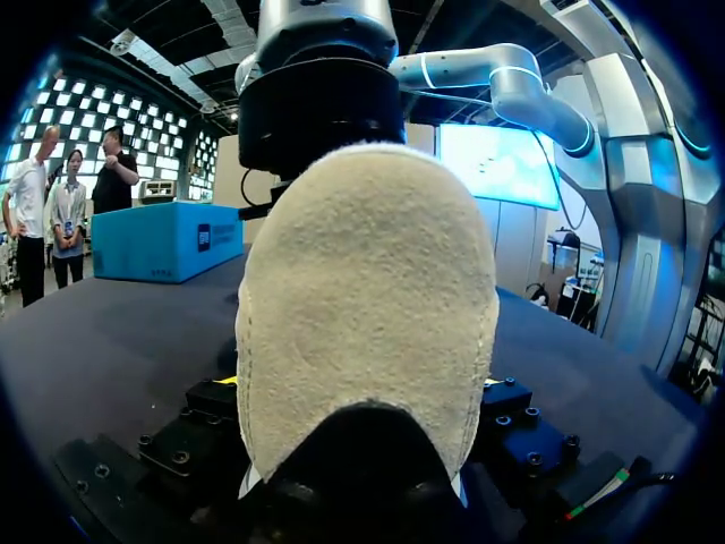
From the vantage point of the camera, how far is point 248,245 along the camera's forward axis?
88.2 centimetres

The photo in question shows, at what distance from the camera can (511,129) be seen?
4.578 feet

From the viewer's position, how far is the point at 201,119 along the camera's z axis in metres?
4.331

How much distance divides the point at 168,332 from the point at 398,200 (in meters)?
0.252

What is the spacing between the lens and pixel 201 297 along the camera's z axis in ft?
0.936

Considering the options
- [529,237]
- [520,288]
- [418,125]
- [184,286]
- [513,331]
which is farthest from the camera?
[520,288]

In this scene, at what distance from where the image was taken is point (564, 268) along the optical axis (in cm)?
197.5

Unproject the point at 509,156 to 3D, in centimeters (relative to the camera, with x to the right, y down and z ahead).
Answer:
(118.4, -96.0, 146.2)

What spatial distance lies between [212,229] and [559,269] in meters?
3.057

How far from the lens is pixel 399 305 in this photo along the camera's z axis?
0.149ft

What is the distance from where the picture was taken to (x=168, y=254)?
1.022 ft

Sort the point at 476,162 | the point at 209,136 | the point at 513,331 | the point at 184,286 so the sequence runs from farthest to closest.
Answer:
the point at 209,136
the point at 476,162
the point at 184,286
the point at 513,331

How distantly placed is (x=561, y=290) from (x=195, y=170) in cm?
758.7

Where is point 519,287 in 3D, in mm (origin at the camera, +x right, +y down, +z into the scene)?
(1773, 109, 2254)

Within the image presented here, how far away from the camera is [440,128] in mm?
1742

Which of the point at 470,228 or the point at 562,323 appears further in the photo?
the point at 562,323

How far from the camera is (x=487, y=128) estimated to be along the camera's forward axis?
4.918 feet

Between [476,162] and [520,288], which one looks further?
[520,288]

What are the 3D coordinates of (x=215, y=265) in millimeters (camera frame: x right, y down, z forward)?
(-333, -27, 480)

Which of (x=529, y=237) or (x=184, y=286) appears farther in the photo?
(x=529, y=237)

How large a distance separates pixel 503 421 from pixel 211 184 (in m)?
6.810

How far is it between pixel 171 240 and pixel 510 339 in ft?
1.682

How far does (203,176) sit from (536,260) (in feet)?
23.706
